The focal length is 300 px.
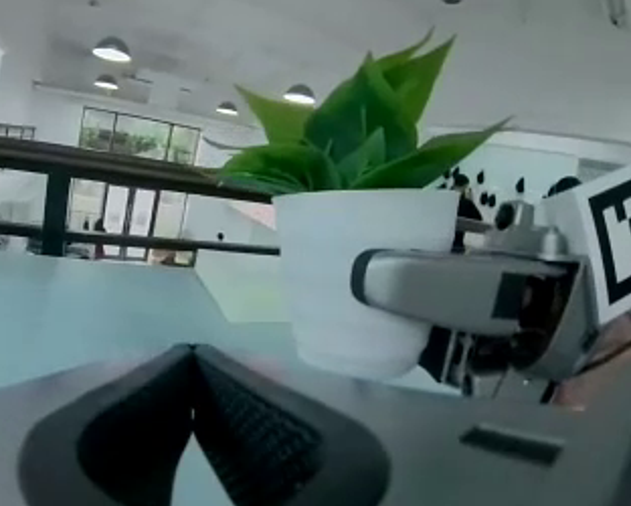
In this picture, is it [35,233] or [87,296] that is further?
[35,233]

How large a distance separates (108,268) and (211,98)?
7431mm

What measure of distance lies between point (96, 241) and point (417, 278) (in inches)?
31.63

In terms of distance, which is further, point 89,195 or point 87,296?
point 89,195

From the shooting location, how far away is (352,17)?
401.4 centimetres

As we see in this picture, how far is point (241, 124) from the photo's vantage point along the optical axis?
7559 millimetres

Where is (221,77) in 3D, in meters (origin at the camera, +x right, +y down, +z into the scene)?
(-1.975, -4.159, 6.281)

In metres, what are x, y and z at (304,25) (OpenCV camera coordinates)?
(0.100, -3.656, 4.322)

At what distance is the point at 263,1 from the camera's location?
363.6cm

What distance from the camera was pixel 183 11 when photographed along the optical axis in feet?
12.258

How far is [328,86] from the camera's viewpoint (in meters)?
5.682

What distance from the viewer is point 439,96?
4360 millimetres

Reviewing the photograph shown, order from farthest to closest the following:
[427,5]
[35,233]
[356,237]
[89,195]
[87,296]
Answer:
1. [89,195]
2. [427,5]
3. [35,233]
4. [87,296]
5. [356,237]

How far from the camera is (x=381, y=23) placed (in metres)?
4.134

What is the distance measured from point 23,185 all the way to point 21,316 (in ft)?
23.185

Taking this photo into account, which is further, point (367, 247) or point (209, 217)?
point (209, 217)

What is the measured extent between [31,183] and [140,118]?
3285 mm

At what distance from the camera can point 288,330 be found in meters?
0.624

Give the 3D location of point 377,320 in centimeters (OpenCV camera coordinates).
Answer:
(3.0, 3.3, 16.0)

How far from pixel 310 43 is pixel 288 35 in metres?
0.460

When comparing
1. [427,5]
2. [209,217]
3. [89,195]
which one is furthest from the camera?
[209,217]

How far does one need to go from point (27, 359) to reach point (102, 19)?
6423 mm

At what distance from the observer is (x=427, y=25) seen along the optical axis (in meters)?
4.031
